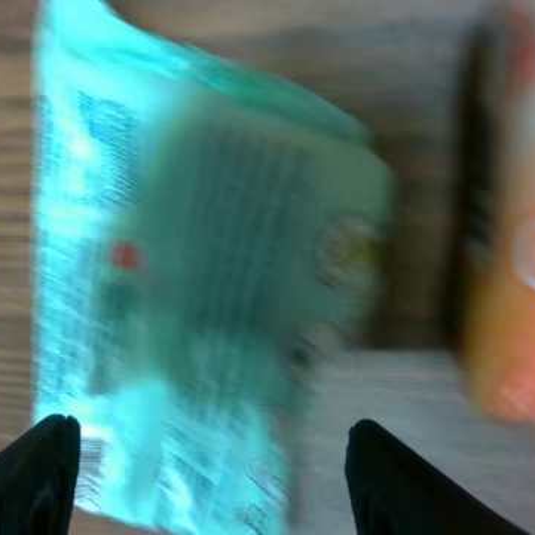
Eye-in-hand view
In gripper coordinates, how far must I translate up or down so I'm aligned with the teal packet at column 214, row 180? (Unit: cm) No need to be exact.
up: 4
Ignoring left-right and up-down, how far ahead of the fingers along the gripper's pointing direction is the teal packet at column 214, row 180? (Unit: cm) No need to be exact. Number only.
4
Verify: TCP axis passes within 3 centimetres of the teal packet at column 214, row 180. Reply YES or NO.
NO
